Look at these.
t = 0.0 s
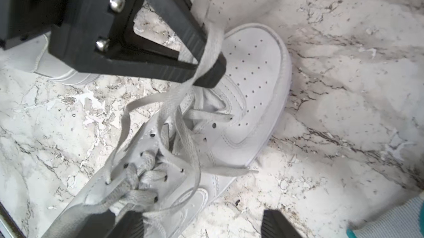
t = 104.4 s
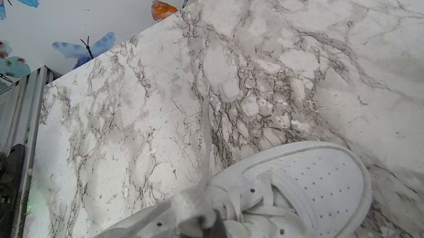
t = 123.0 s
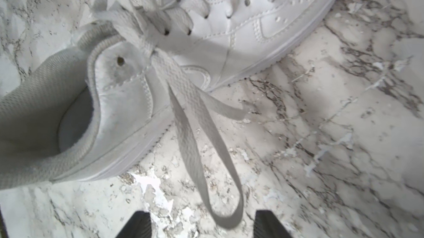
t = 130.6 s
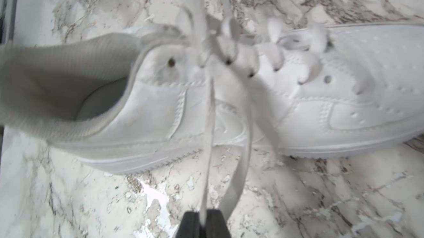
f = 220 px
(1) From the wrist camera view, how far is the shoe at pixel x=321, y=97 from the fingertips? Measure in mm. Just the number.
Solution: 85
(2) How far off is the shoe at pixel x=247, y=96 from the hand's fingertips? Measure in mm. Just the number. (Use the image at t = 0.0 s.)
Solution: 104
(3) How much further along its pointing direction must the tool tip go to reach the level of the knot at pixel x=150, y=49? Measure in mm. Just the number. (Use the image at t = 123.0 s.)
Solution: 40
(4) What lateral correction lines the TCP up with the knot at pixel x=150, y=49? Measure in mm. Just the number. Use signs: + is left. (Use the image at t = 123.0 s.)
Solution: 23
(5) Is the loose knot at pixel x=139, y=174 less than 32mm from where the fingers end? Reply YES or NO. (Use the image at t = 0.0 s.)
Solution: NO
